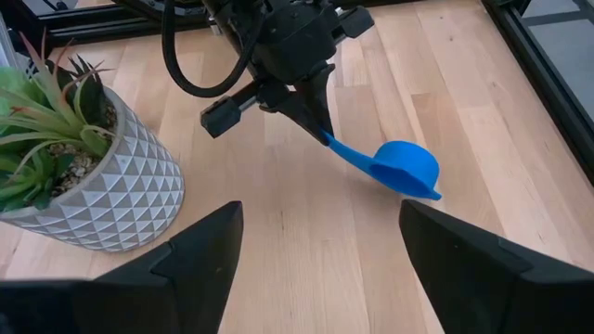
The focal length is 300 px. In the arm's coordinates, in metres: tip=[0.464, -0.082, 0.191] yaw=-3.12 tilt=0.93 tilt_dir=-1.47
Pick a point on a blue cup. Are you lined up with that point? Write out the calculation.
Blue cup: pixel (403, 167)
Going straight down, the gripper lands at: (332, 301)
Gap right in the picture ≈ 0.069 m
Gap up in the picture ≈ 0.100 m
Picture right, in the arm's axes = (cos(yaw), sin(yaw)) = (cos(-3.12), sin(-3.12)) = (-1.000, -0.022)
Picture up, in the arm's axes = (-sin(yaw), cos(yaw)) = (0.022, -1.000)
Move = gap right × picture right + gap up × picture up = 0.069 × (-1.000, -0.022) + 0.100 × (0.022, -1.000) = (-0.067, -0.102) m
New position = tip + move = (0.464, -0.082) + (-0.067, -0.102) = (0.397, -0.184) m
Length of the move = √((-0.067)² + (-0.102)²) = 0.122 m
Lined up (within 0.02 m)? 0.122 ≥ 0.02, so no
